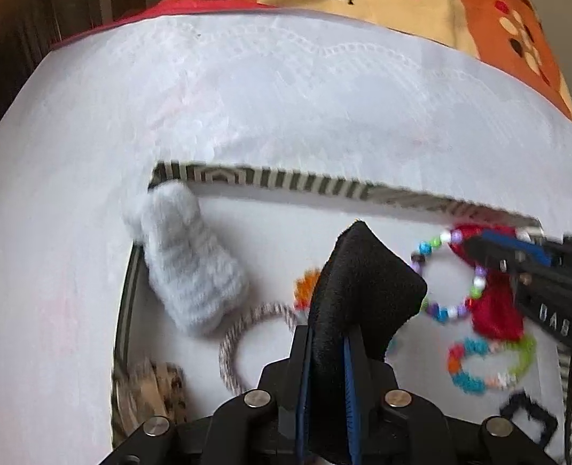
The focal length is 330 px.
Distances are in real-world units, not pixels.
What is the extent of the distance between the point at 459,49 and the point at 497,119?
9.3 centimetres

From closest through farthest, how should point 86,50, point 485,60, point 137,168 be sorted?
point 137,168 → point 86,50 → point 485,60

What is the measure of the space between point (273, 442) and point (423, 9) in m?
0.423

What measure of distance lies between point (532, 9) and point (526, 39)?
14.5 cm

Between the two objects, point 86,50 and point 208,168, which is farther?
point 86,50

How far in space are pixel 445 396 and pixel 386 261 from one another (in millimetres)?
131

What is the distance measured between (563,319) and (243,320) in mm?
175

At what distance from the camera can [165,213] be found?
165mm

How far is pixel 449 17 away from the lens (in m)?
0.299

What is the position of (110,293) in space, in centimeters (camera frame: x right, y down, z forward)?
(-11.8, 3.8, 19.4)

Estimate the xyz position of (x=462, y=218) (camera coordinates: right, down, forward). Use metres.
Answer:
(0.149, -0.013, 0.250)

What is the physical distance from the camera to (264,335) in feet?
0.642

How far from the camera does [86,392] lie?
0.161m

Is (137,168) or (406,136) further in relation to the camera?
(406,136)

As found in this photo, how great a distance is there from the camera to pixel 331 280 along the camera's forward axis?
0.128 m

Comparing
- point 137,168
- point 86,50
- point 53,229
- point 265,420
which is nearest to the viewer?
point 265,420

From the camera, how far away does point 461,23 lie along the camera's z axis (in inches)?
12.33

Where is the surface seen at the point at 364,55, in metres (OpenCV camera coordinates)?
(0.071, -0.174, 0.280)

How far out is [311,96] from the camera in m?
0.269

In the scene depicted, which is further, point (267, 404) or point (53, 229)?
point (53, 229)

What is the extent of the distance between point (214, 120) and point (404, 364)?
0.780 ft

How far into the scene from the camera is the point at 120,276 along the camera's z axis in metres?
0.200

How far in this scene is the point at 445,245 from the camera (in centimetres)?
25.0
